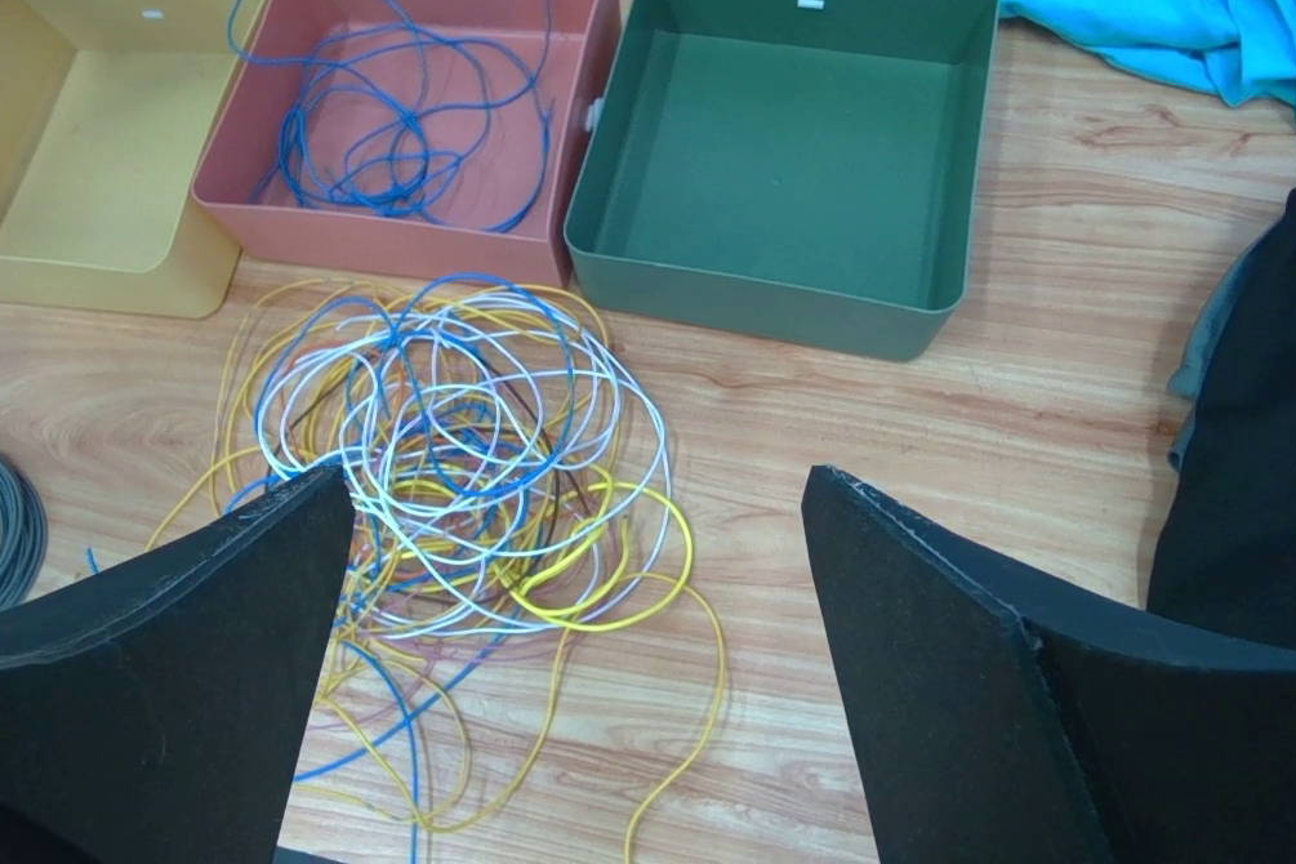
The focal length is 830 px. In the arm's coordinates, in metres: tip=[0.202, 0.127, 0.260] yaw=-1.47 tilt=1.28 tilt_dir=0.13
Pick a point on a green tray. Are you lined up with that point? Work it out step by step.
Green tray: at (780, 148)
Where the gripper would land, going straight down: (641, 647)
Error right in the image ≈ 0.086 m
Error up in the image ≈ 0.267 m
Image right, in the arm's axes = (cos(yaw), sin(yaw)) = (cos(-1.47), sin(-1.47)) = (0.101, -0.995)
Image up, in the arm's axes = (-sin(yaw), cos(yaw)) = (0.995, 0.101)
Move = error right * image right + error up * image up = 0.086 * (0.101, -0.995) + 0.267 * (0.995, 0.101) = (0.274, -0.059) m
Goal = tip + move = (0.202, 0.127) + (0.274, -0.059) = (0.476, 0.068) m
Length of the move = sqrt(0.274^2 + (-0.059)^2) = 0.280 m
Lined up (within 0.02 m)? 0.280 >= 0.02, so no
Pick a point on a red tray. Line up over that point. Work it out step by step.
Red tray: at (383, 245)
Where the gripper would land, going straight down: (641, 647)
Error right in the image ≈ -0.125 m
Error up in the image ≈ 0.198 m
Image right, in the arm's axes = (cos(yaw), sin(yaw)) = (cos(-1.47), sin(-1.47)) = (0.101, -0.995)
Image up, in the arm's axes = (-sin(yaw), cos(yaw)) = (0.995, 0.101)
Move = error right * image right + error up * image up = -0.125 * (0.101, -0.995) + 0.198 * (0.995, 0.101) = (0.184, 0.144) m
Goal = tip + move = (0.202, 0.127) + (0.184, 0.144) = (0.386, 0.271) m
Length of the move = sqrt(0.184^2 + 0.144^2) = 0.234 m
Already lined up (within 0.02 m)? 0.234 >= 0.02, so no
